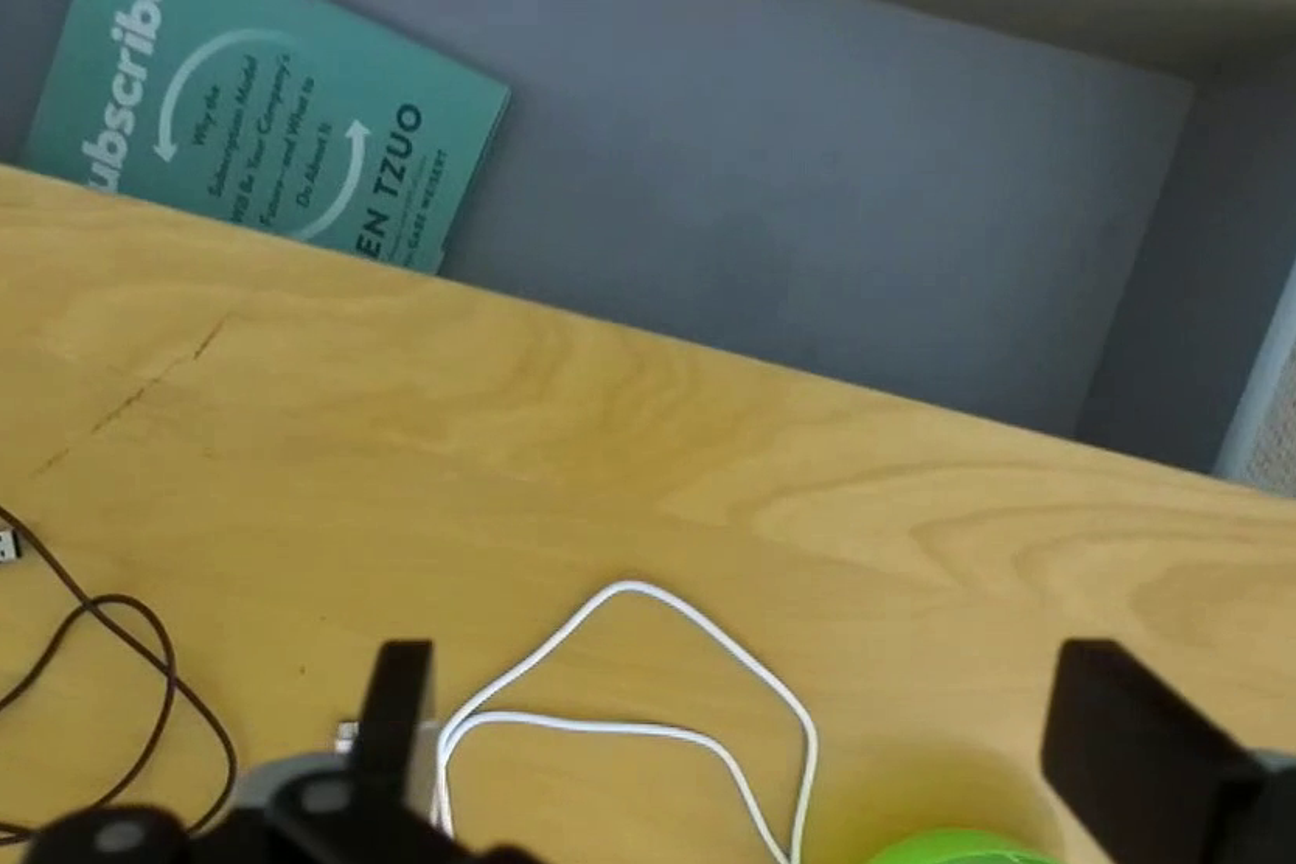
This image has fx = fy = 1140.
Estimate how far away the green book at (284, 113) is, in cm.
61.8
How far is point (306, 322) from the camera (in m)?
0.444
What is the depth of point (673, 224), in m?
0.640
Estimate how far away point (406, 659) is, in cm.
14.8
